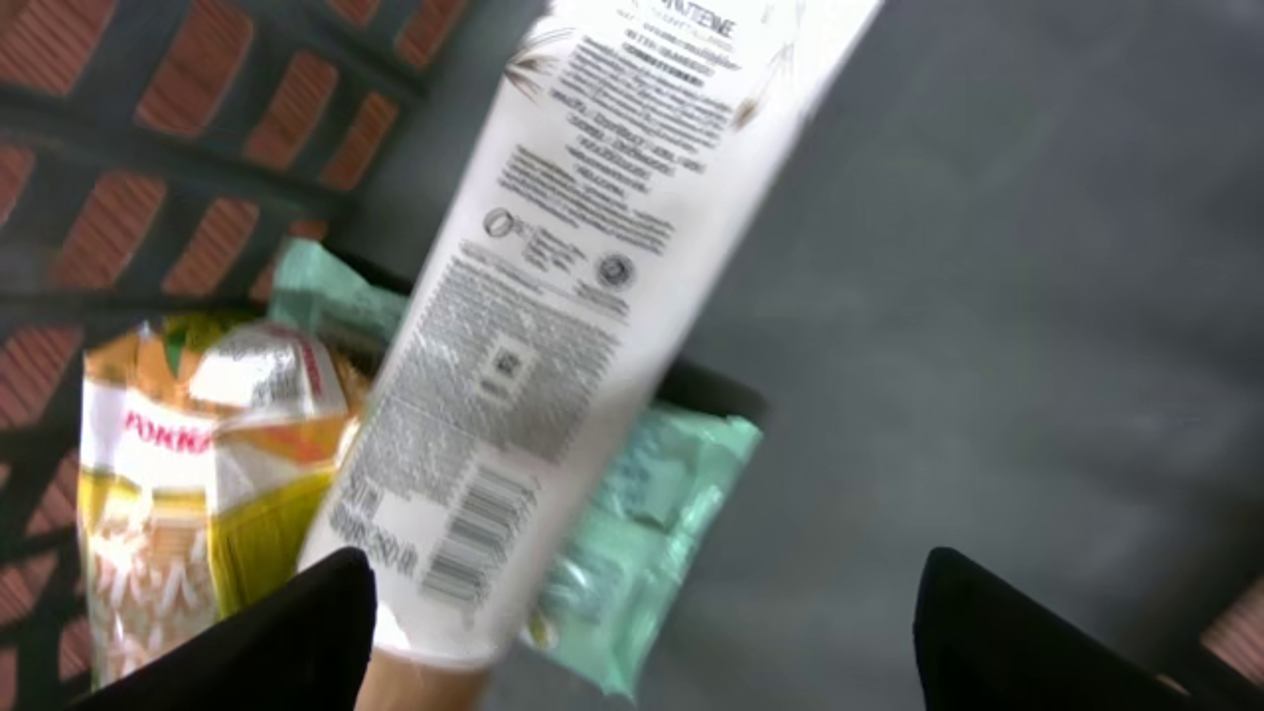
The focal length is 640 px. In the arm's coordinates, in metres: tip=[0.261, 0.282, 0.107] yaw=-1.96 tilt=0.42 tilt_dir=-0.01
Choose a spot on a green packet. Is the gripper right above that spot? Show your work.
Green packet: pixel (621, 565)
Where the gripper would land: (675, 471)
Error right in the image ≈ -0.014 m
Error up in the image ≈ -0.025 m
Image right, in the arm's axes = (cos(yaw), sin(yaw)) = (cos(-1.96), sin(-1.96)) = (-0.379, -0.925)
Image up, in the arm's axes = (-sin(yaw), cos(yaw)) = (0.925, -0.379)
Move = error right × image right + error up × image up = -0.014 × (-0.379, -0.925) + (-0.025) × (0.925, -0.379) = (-0.018, 0.022) m
New position = tip + move = (0.261, 0.282) + (-0.018, 0.022) = (0.243, 0.304) m
Distance to move = √((-0.018)² + 0.022²) = 0.028 m
Lined up (within 0.02 m)? 0.028 ≥ 0.02, so no
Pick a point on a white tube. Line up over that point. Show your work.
White tube: pixel (660, 95)
Where the gripper would land: (675, 471)
Error right in the image ≈ -0.002 m
Error up in the image ≈ 0.087 m
Image right, in the arm's axes = (cos(yaw), sin(yaw)) = (cos(-1.96), sin(-1.96)) = (-0.379, -0.925)
Image up, in the arm's axes = (-sin(yaw), cos(yaw)) = (0.925, -0.379)
Move = error right × image right + error up × image up = -0.002 × (-0.379, -0.925) + 0.087 × (0.925, -0.379) = (0.081, -0.031) m
New position = tip + move = (0.261, 0.282) + (0.081, -0.031) = (0.342, 0.251) m
Distance to move = √(0.081² + (-0.031)²) = 0.087 m
Lined up before the move (within 0.02 m)? 0.087 ≥ 0.02, so no
